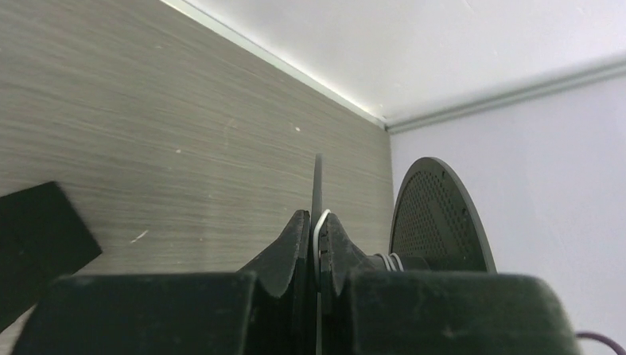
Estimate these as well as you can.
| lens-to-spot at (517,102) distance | 82.0 cm |
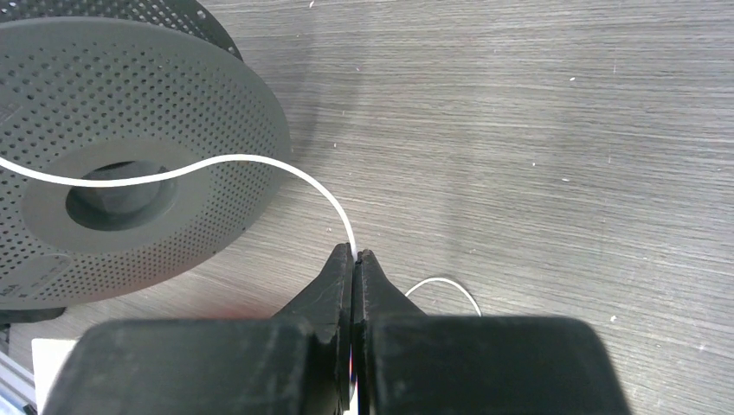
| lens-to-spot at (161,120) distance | 17.8 cm |
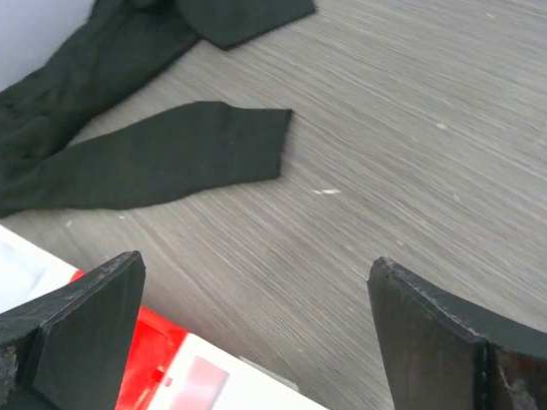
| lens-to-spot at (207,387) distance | 33.2 cm |
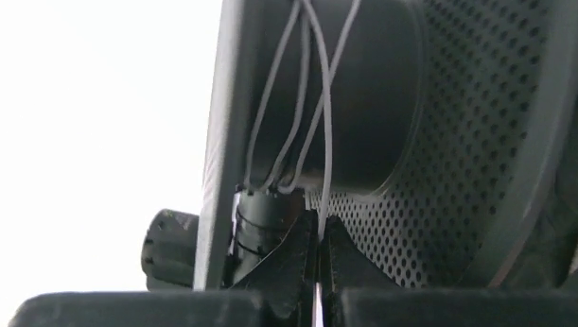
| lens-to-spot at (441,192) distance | 12.7 cm |
